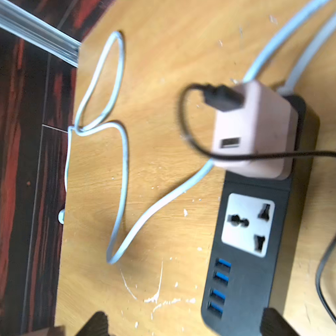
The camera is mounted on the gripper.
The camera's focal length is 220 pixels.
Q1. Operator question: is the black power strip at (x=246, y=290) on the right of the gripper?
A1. Yes.

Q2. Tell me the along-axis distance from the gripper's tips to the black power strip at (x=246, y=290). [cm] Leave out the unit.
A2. 4

